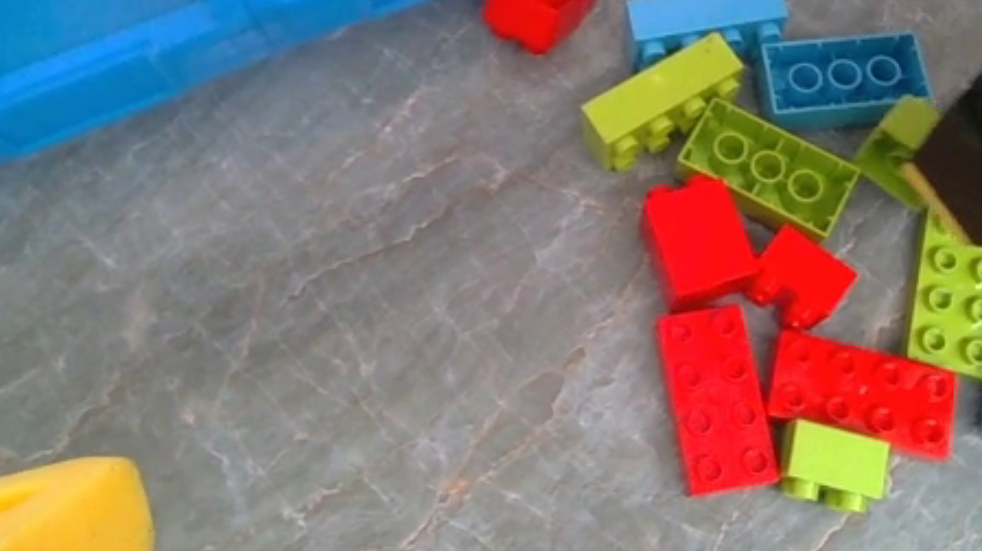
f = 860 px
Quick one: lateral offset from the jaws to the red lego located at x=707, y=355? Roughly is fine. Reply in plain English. About 5 centimeters right.
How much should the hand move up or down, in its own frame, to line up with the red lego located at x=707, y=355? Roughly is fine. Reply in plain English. Shift 12 centimeters down.
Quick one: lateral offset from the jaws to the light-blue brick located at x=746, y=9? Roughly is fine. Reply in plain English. About 7 centimeters right.
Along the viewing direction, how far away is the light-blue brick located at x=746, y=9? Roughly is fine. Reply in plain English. 35 centimeters from the camera.
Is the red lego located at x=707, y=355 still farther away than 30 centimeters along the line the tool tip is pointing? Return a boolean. false
